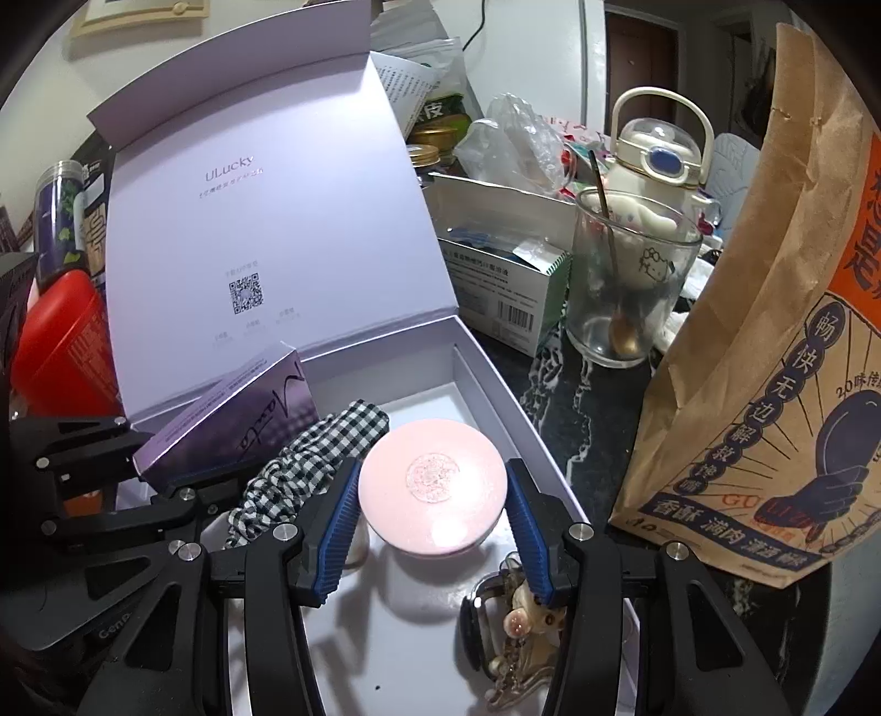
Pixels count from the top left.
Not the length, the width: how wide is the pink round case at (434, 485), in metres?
Around 0.048 m across.
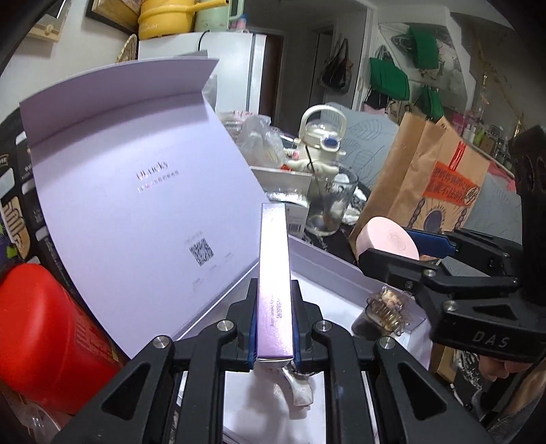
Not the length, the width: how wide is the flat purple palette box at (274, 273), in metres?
Around 0.014 m across.
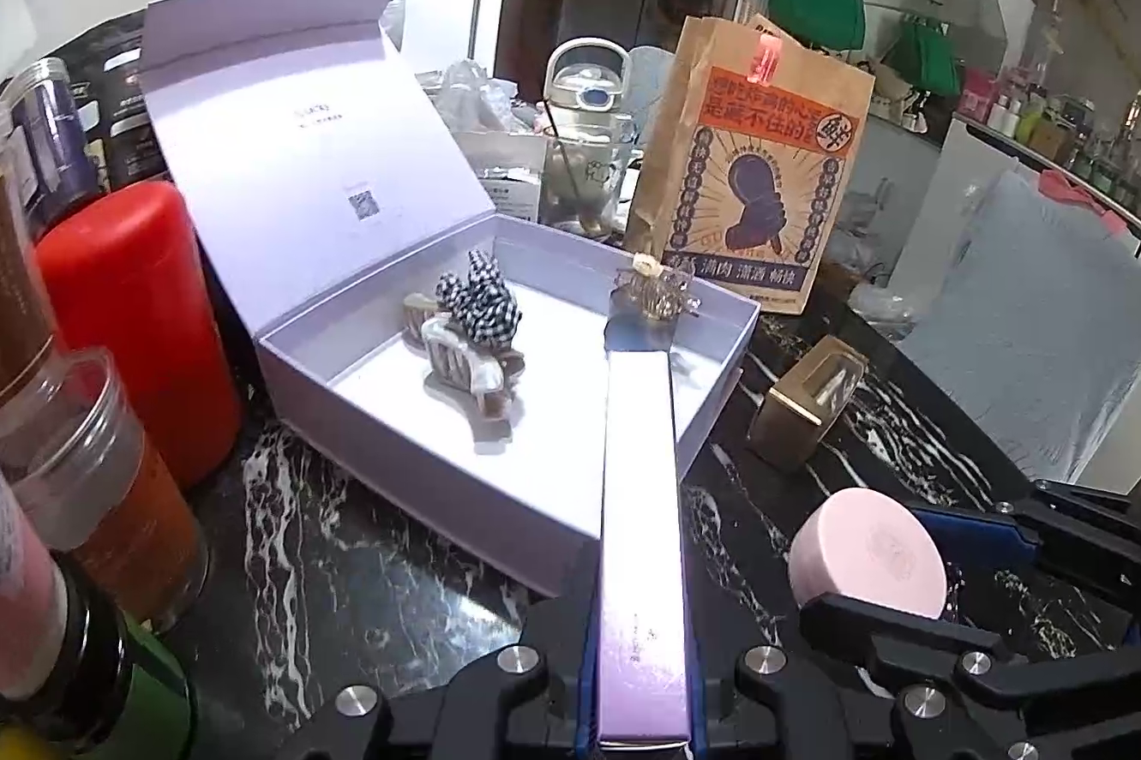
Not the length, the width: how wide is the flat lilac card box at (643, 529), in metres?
Around 0.014 m across.
